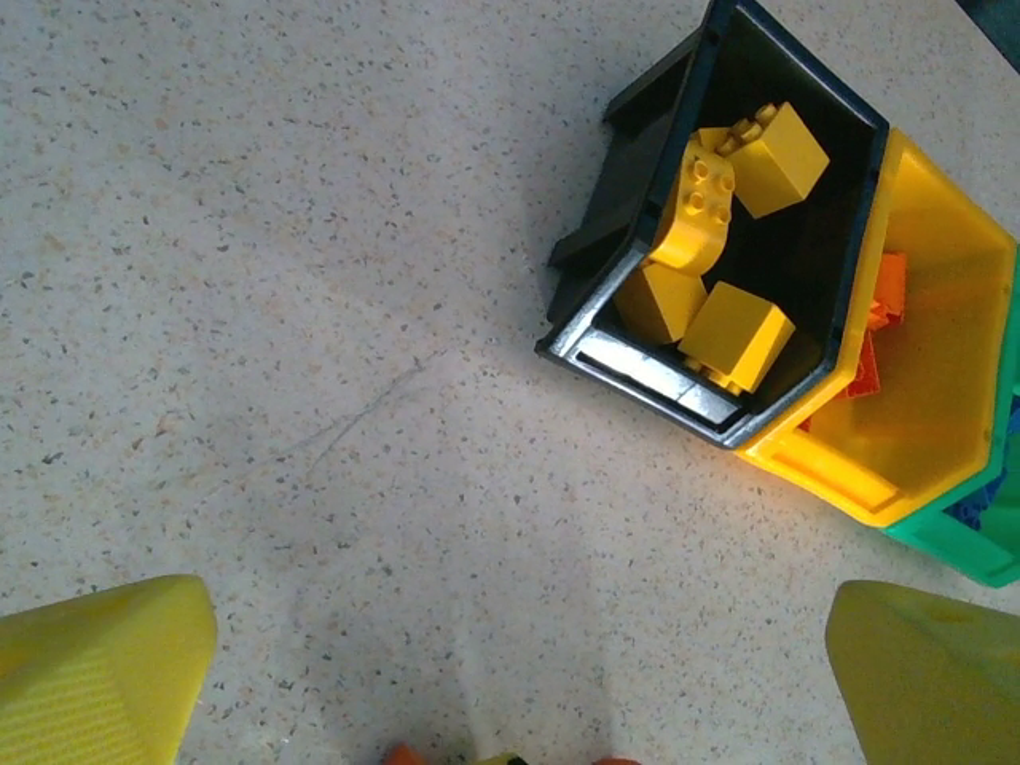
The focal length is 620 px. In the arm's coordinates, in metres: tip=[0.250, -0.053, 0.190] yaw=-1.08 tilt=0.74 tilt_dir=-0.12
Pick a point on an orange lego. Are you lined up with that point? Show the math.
Orange lego: pixel (689, 246)
Spot straight below the gripper: (315, 510)
Offset right in the image ≈ 0.154 m
Offset up in the image ≈ 0.119 m
Image right, in the arm's axes = (cos(yaw), sin(yaw)) = (cos(-1.08), sin(-1.08)) = (0.471, -0.882)
Image up, in the arm's axes = (-sin(yaw), cos(yaw)) = (0.882, 0.471)
Move = offset right × image right + offset up × image up = 0.154 × (0.471, -0.882) + 0.119 × (0.882, 0.471) = (0.177, -0.080) m
New position = tip + move = (0.250, -0.053) + (0.177, -0.080) = (0.427, -0.133) m
Distance to move = √(0.177² + (-0.080)²) = 0.194 m
Lined up (within 0.02 m)? 0.194 ≥ 0.02, so no
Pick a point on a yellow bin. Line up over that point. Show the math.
Yellow bin: pixel (880, 455)
Spot straight below the gripper: (315, 510)
Offset right in the image ≈ 0.316 m
Offset up in the image ≈ 0.024 m
Image right, in the arm's axes = (cos(yaw), sin(yaw)) = (cos(-1.08), sin(-1.08)) = (0.471, -0.882)
Image up, in the arm's axes = (-sin(yaw), cos(yaw)) = (0.882, 0.471)
Move = offset right × image right + offset up × image up = 0.316 × (0.471, -0.882) + 0.024 × (0.882, 0.471) = (0.170, -0.267) m
New position = tip + move = (0.250, -0.053) + (0.170, -0.267) = (0.420, -0.320) m
Distance to move = √(0.170² + (-0.267)²) = 0.317 m
Lined up before the move (within 0.02 m)? 0.317 ≥ 0.02, so no
